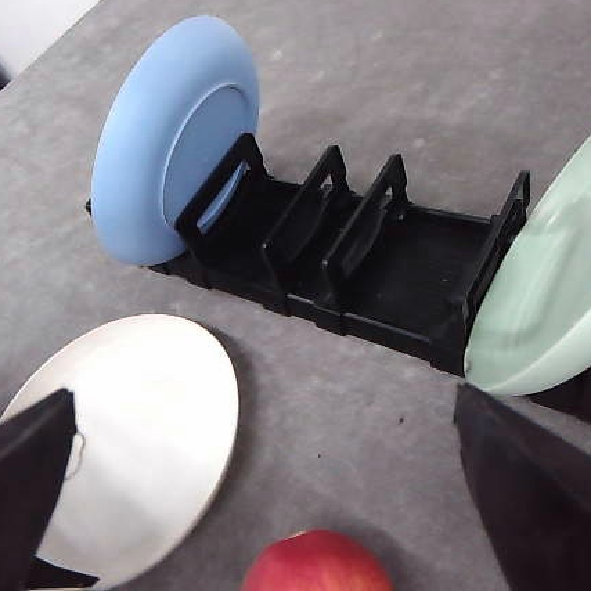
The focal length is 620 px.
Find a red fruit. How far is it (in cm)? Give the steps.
Location: (314, 559)
Endpoints: (255, 560), (377, 560)
Size in pixels = 377 - 255 = 122 px
Physical size ~ 6.1 cm
Distance = focal length * physical size / size in pixels = 620 * 6.1 / 122 = 31.0 cm
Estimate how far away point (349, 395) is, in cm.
42.1
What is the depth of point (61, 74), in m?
0.903
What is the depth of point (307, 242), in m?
0.493
